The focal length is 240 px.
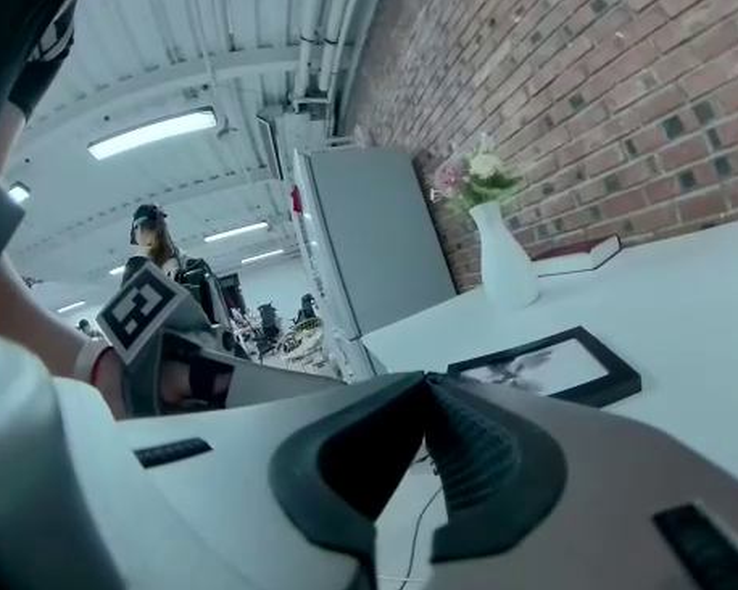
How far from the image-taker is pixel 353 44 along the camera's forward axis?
1.399m

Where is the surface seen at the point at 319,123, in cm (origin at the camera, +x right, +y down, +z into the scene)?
(-58.1, -172.2, 212.6)

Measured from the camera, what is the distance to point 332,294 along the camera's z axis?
1.054 m

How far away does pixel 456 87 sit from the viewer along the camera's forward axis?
688 mm

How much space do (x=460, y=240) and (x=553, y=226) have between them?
49.9cm

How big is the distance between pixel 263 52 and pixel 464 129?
1.936m

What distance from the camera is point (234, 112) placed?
2.001 meters

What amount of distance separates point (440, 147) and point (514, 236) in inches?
21.57

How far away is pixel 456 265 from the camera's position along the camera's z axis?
114.3 cm

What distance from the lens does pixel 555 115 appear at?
0.412m

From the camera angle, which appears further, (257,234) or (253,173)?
(257,234)

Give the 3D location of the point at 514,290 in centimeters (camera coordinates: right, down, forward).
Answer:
(25.2, 0.0, 37.4)

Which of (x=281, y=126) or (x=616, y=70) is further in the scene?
(x=281, y=126)

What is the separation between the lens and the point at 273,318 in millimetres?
5263

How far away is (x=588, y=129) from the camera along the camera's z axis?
1.145 feet

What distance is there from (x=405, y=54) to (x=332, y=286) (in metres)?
1.240

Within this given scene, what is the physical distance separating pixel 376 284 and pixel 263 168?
326.5cm

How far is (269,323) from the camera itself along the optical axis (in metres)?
5.269

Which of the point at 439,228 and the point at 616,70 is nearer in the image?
the point at 616,70

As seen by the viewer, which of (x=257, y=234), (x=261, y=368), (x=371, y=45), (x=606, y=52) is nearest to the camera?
(x=261, y=368)

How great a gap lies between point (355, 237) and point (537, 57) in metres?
0.925

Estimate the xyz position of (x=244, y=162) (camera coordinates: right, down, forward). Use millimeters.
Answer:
(-1811, -1739, 2956)

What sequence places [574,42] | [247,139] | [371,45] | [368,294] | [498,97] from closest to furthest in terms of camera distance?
[574,42] < [498,97] < [368,294] < [371,45] < [247,139]
